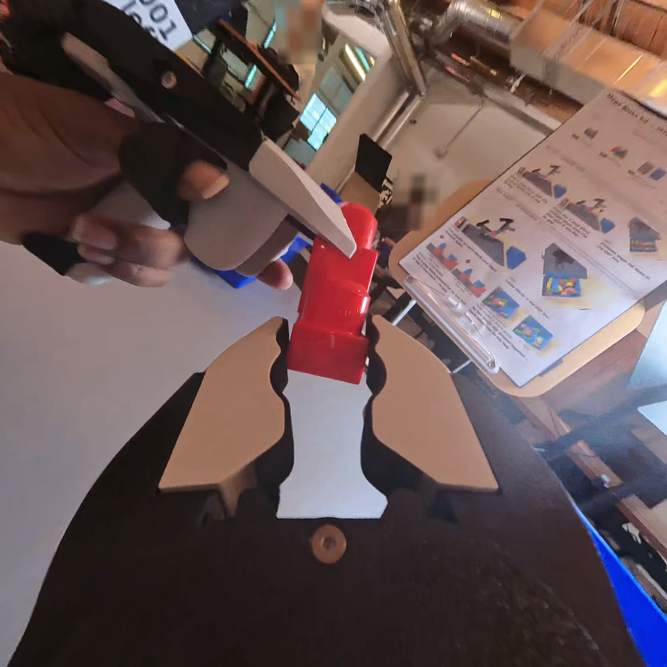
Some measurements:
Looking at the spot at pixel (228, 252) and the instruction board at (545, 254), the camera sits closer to the spot at pixel (228, 252).
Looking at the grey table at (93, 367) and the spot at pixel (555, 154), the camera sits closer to the grey table at (93, 367).
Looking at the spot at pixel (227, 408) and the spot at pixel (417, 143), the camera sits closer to the spot at pixel (227, 408).
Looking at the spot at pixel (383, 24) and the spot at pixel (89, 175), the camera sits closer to the spot at pixel (89, 175).
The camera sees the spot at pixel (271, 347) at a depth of 10.5 cm.
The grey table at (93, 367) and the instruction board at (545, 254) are 59.3 cm apart.
